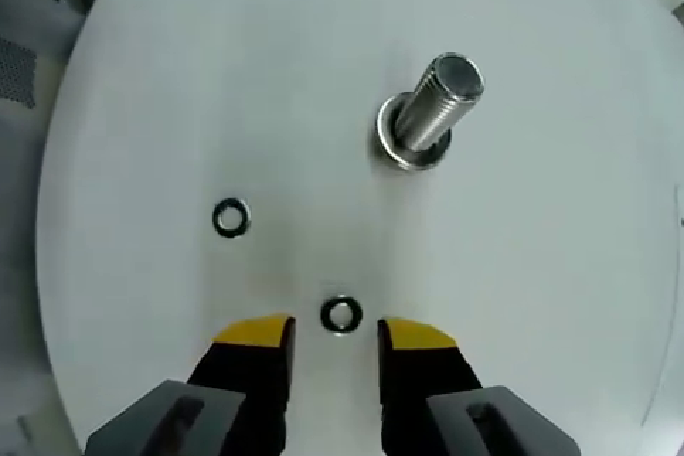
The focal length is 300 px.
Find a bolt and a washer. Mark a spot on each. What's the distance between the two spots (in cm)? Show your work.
Bolt: pixel (434, 111), depth ~ 9.2 cm
Washer: pixel (342, 313), depth ~ 13.1 cm
Difference in the image plane ~ 8.8 cm
Depth difference = 13.1 - 9.2 = 3.9 cm
Total distance = sqrt(difference in the image plane**2 + depth difference**2) = sqrt(8.8**2 + 3.9**2) = 9.6 cm
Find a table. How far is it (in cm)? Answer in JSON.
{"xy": [286, 13], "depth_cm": 16.0}
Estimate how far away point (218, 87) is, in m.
0.151
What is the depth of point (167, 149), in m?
0.145
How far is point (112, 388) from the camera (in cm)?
12.0
